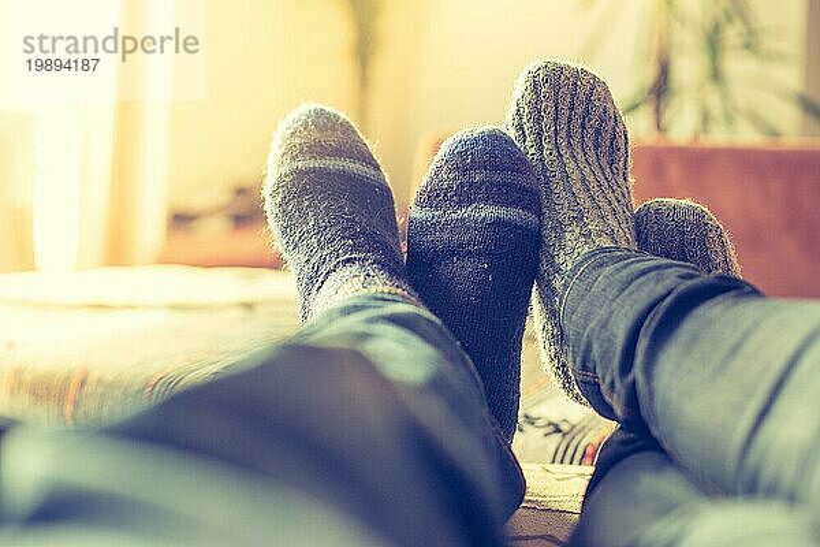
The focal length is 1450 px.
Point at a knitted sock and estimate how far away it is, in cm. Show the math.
Location: (570, 185)
Edge pixels: (570, 67), (573, 398)
Apparent size = sqrt((573 - 570)**2 + (398 - 67)**2) = 331 px
Actual size ~ 26.1 cm
Distance from the camera = focal length * actual size / apparent size = 1450 * 26.1 / 331 = 114.3 cm
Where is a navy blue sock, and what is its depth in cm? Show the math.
Location: (479, 255)
Edge pixels: (468, 131), (509, 441)
Apparent size = sqrt((509 - 468)**2 + (441 - 131)**2) = 313 px
Actual size ~ 23.0 cm
Distance from the camera = focal length * actual size / apparent size = 1450 * 23.0 / 313 = 106.5 cm
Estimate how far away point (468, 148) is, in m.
1.133
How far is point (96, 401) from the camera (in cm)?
110.3
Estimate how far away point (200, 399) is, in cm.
67.4
